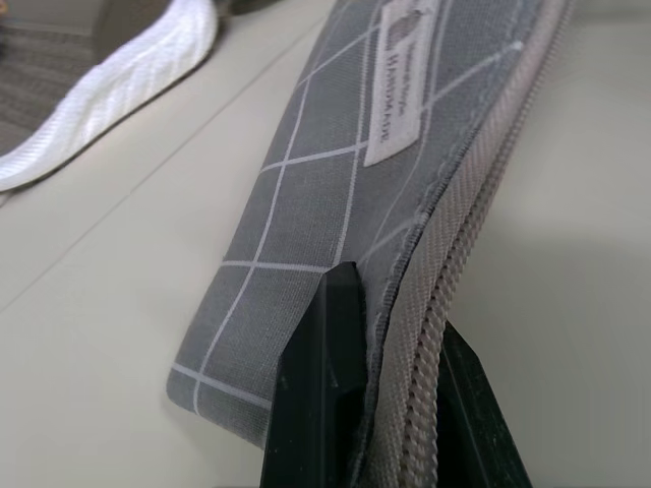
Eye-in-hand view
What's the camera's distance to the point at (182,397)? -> 12.1 centimetres
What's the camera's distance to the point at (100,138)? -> 31.4 centimetres
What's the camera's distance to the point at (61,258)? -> 23.1 centimetres
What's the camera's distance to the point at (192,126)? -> 25.5 centimetres
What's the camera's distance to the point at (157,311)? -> 15.6 centimetres
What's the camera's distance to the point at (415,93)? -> 9.9 centimetres
